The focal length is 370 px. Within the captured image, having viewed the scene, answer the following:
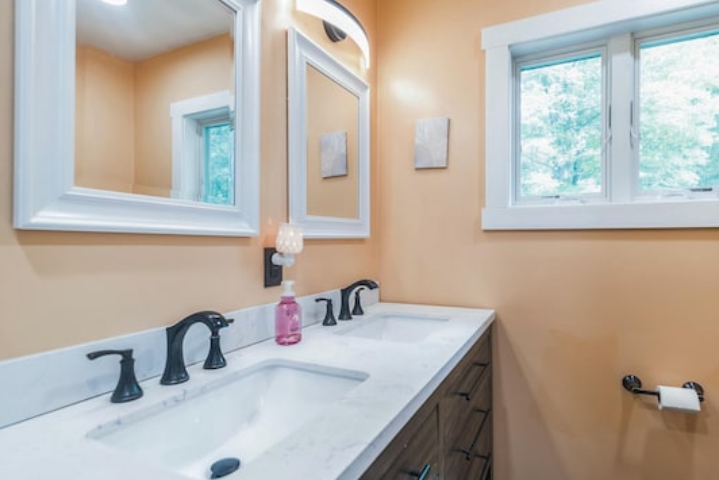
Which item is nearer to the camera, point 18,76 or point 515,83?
point 18,76

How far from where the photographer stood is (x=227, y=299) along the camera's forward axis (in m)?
1.03

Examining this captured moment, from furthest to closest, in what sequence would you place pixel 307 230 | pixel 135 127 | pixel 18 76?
pixel 307 230 > pixel 135 127 > pixel 18 76

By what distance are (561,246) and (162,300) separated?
4.54ft

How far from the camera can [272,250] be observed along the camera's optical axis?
3.81 feet

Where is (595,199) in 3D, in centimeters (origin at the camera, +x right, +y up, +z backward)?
(96, 17, -144)

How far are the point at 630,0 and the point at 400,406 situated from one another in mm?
1629

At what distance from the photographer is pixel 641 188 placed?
1376mm

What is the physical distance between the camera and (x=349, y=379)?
0.86 meters

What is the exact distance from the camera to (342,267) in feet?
5.13

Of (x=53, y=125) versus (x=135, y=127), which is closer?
(x=53, y=125)

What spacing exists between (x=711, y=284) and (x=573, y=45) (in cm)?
105

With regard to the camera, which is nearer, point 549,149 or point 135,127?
point 135,127

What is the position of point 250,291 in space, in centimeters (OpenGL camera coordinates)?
(-31, -15, -110)

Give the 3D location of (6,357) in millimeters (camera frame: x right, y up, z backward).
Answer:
(-572, -189, -635)

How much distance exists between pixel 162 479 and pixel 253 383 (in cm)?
42

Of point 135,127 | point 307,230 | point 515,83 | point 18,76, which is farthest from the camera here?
point 515,83

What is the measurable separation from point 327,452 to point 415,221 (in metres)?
1.31

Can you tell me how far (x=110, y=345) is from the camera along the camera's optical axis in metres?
0.76

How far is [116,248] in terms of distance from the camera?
78cm

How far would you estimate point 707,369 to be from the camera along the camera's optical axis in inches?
48.6

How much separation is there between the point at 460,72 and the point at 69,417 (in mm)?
1706

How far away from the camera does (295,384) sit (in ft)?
3.02
